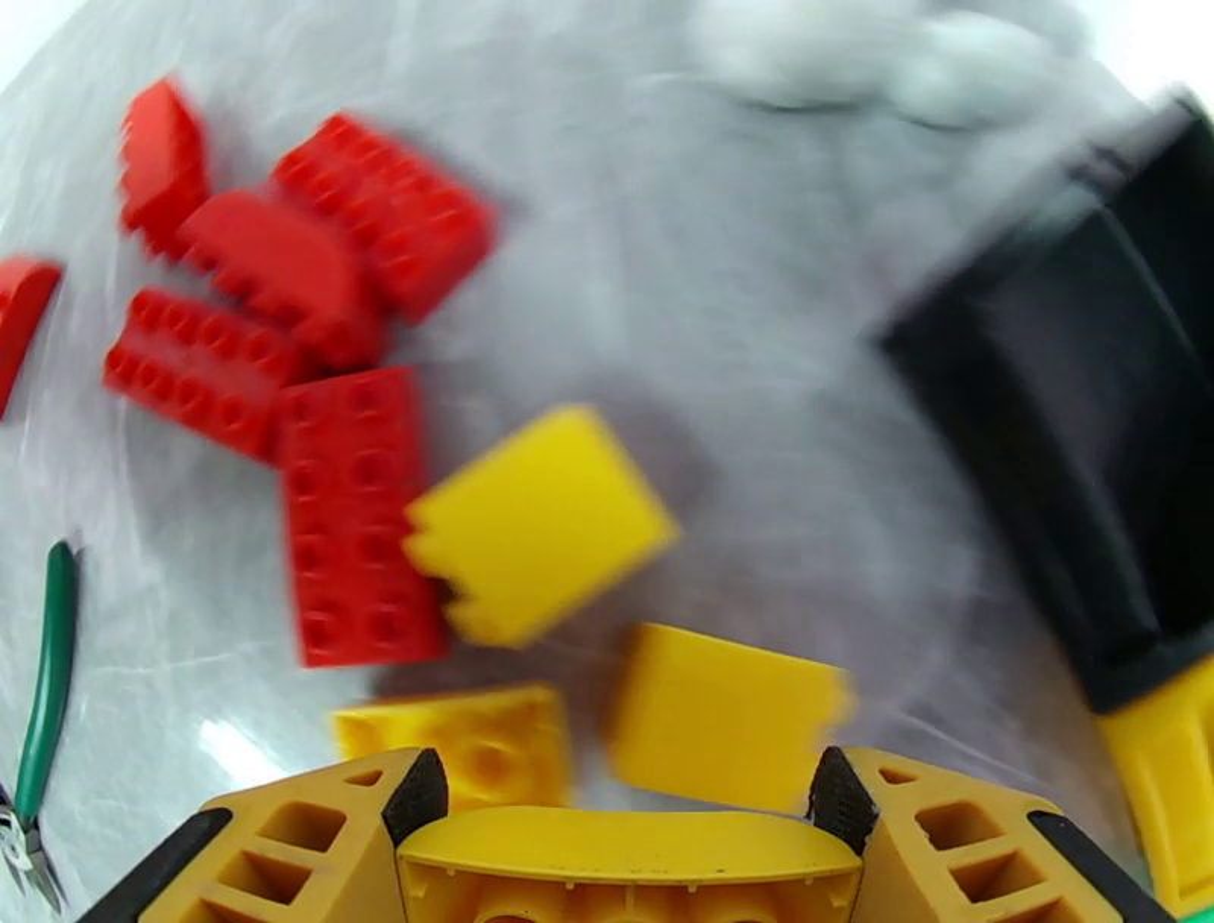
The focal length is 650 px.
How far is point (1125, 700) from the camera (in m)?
0.114
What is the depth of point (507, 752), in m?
0.117
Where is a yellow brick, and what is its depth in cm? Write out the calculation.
Position in the image: (550, 516)
Edge pixels: (484, 457), (583, 602)
Apparent size = sqrt((583 - 484)^2 + (602 - 457)^2) = 176 px
Real size ≈ 3.3 cm
Distance = focal length * real size / apparent size = 650 * 3.3 / 176 = 12.2 cm
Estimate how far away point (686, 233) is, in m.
0.168
